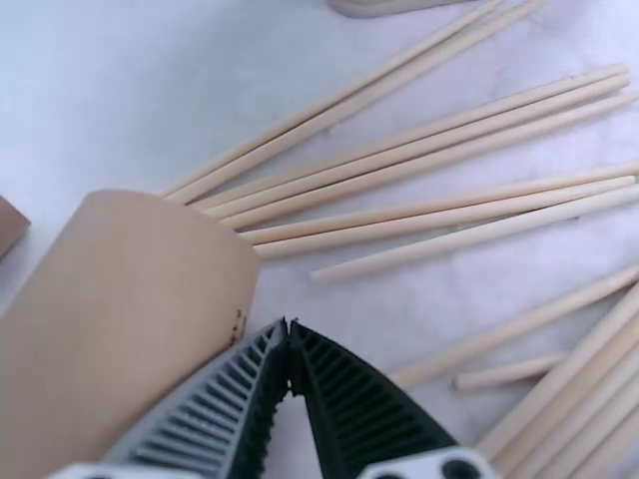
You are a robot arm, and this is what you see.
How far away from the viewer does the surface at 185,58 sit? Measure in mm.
212 millimetres.
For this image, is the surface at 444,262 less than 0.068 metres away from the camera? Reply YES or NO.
NO.
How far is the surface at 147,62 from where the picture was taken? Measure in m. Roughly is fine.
0.21 metres.
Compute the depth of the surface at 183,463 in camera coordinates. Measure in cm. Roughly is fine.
8 centimetres.
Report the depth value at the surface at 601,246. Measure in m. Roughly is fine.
0.17 metres.
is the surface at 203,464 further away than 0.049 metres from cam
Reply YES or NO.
YES.
